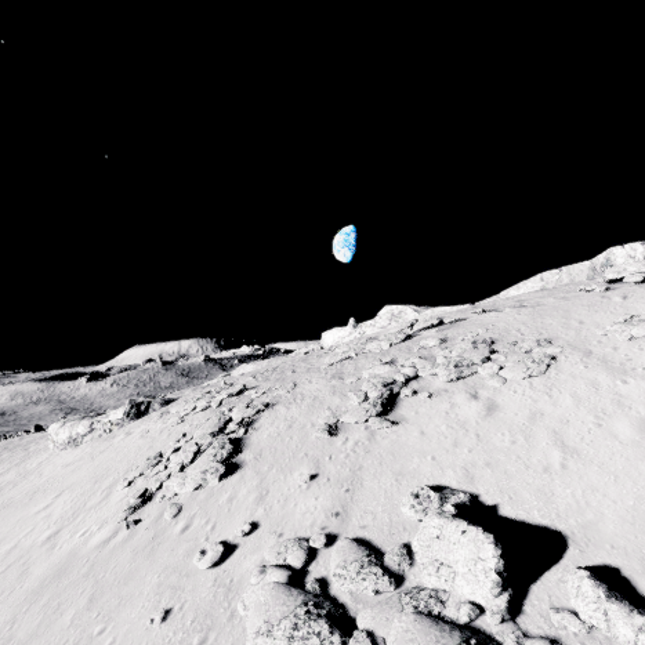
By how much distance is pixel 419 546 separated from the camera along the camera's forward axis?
11.0 metres

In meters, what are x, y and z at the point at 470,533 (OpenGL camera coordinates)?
(3.32, -4.82, -10.09)

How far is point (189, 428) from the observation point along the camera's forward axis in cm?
2550

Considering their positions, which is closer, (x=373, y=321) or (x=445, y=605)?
(x=445, y=605)

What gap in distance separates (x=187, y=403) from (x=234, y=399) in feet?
20.1

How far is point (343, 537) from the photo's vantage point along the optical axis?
40.7ft

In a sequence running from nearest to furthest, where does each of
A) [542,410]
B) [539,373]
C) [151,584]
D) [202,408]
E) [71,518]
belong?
[151,584] < [542,410] < [539,373] < [71,518] < [202,408]

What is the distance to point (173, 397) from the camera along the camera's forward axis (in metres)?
41.9

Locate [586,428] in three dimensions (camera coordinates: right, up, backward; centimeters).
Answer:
(788, -325, -1354)

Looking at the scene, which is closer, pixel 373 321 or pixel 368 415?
pixel 368 415

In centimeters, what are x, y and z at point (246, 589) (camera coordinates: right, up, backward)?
(-199, -699, -1140)

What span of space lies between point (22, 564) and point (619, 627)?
66.7 feet

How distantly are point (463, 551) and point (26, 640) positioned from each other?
13020 mm

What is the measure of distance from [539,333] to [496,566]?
13197 mm

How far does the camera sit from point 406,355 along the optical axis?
77.0 feet

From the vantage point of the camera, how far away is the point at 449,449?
14.6 meters

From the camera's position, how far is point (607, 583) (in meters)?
8.90

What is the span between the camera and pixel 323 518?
13.3 meters

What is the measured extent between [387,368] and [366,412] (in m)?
3.77

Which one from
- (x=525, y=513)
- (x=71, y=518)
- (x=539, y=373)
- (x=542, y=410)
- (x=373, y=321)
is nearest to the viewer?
(x=525, y=513)

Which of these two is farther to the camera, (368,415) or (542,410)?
(368,415)

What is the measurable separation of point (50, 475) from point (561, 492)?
31131 mm

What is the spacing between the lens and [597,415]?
13934 millimetres
